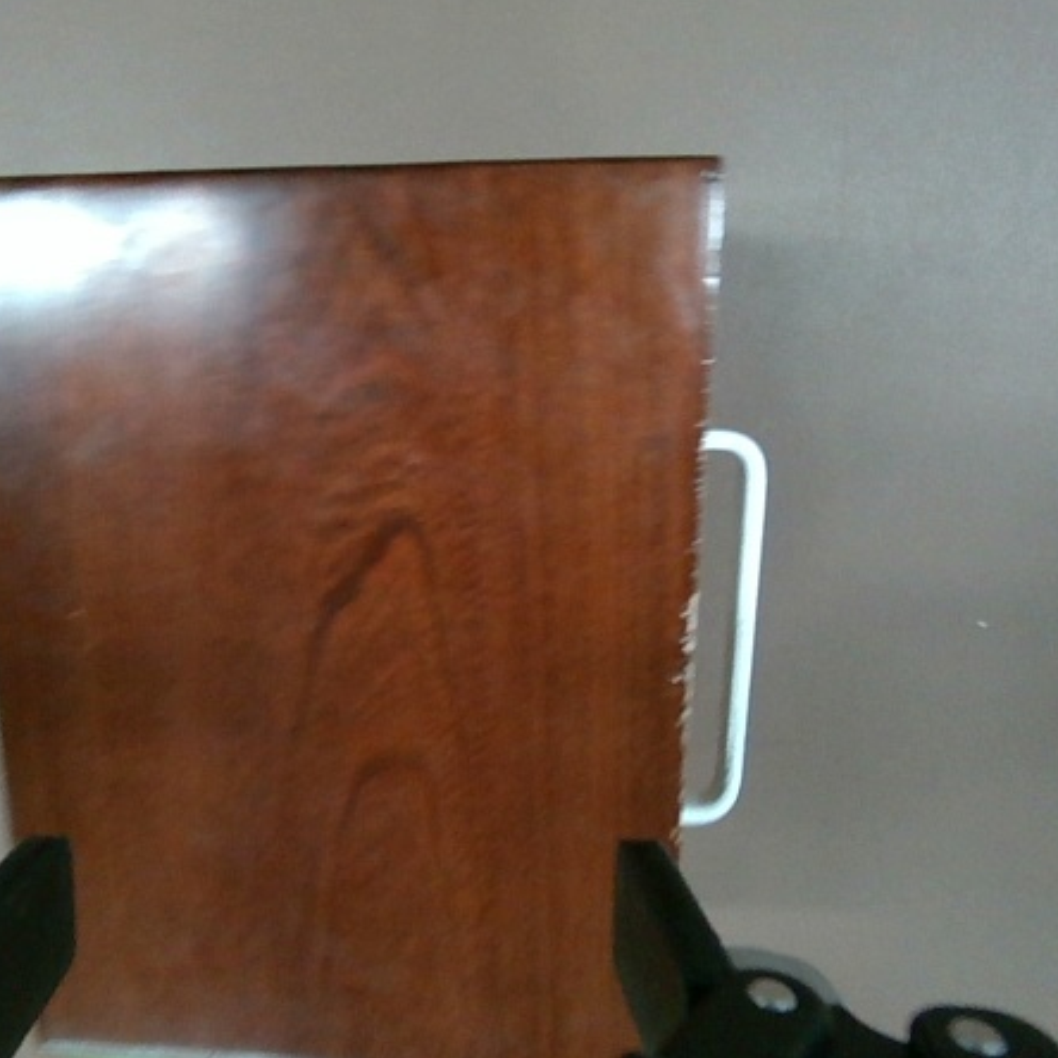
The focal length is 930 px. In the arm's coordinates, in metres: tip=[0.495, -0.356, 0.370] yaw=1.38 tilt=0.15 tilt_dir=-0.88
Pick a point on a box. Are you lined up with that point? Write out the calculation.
Box: at (346, 599)
Going straight down, the gripper lands at: (414, 621)
Gap right in the image ~ -0.024 m
Gap up in the image ~ 0.008 m
Image right, in the arm's axes = (cos(yaw), sin(yaw)) = (cos(1.38), sin(1.38)) = (0.190, 0.982)
Image up, in the arm's axes = (-sin(yaw), cos(yaw)) = (-0.982, 0.190)
Move = gap right * image right + gap up * image up = -0.024 * (0.190, 0.982) + 0.008 * (-0.982, 0.190) = (-0.012, -0.022) m
New position = tip + move = (0.495, -0.356) + (-0.012, -0.022) = (0.483, -0.378) m
Distance to move = sqrt((-0.012)**2 + (-0.022)**2) = 0.025 m
Lined up (within 0.02 m)? 0.025 >= 0.02, so no
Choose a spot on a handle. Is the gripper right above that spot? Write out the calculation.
Handle: at (747, 625)
Going straight down, the gripper lands at: (414, 621)
Gap right in the image ~ 0.173 m
Gap up in the image ~ -0.064 m
Image right, in the arm's axes = (cos(yaw), sin(yaw)) = (cos(1.38), sin(1.38)) = (0.190, 0.982)
Image up, in the arm's axes = (-sin(yaw), cos(yaw)) = (-0.982, 0.190)
Move = gap right * image right + gap up * image up = 0.173 * (0.190, 0.982) + (-0.064) * (-0.982, 0.190) = (0.096, 0.158) m
New position = tip + move = (0.495, -0.356) + (0.096, 0.158) = (0.591, -0.198) m
Distance to move = sqrt(0.096**2 + 0.158**2) = 0.185 m
Lined up (within 0.02 m)? 0.185 >= 0.02, so no
